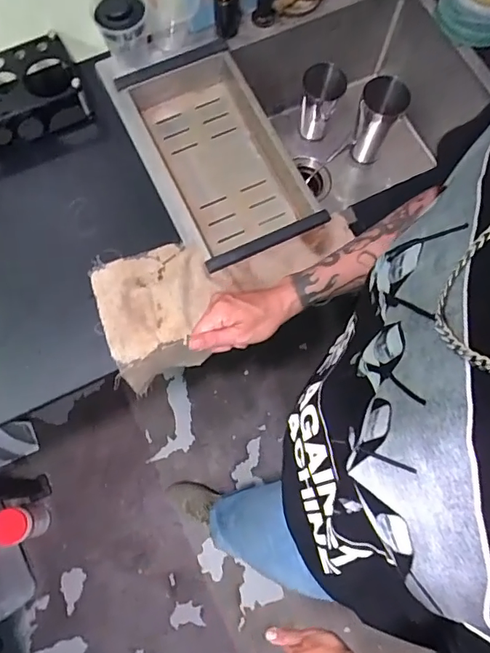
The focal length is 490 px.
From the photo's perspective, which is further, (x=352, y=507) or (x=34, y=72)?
(x=34, y=72)

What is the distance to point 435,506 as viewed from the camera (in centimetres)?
24.7

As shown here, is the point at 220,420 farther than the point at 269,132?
Yes

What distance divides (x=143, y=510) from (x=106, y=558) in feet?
0.551

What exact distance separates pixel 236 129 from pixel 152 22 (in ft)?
0.693

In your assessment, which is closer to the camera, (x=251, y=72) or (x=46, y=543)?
(x=251, y=72)

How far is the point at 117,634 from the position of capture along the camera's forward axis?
4.586ft

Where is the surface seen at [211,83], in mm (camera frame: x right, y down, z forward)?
(-60, -428, 858)

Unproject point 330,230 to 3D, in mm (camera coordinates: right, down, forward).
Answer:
(131, -147, 743)

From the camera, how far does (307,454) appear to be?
0.506 metres

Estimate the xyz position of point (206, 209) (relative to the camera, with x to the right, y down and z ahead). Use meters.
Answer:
(-0.064, -0.192, 0.796)

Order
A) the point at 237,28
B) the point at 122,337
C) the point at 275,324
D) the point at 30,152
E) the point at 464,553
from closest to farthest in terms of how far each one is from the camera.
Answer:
the point at 464,553, the point at 275,324, the point at 122,337, the point at 30,152, the point at 237,28

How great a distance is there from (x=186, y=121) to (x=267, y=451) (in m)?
1.046

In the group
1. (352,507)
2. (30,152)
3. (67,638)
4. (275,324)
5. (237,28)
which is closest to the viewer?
(352,507)

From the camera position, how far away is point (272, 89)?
0.933 metres

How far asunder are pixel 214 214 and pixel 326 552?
1.740ft

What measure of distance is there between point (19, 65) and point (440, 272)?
747 mm

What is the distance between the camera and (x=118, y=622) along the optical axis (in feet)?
4.609

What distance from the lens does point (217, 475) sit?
1525 millimetres

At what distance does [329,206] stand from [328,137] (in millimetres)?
154

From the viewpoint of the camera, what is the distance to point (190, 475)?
152.0cm

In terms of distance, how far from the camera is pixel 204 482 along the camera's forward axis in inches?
59.74

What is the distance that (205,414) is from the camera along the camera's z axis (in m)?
1.565
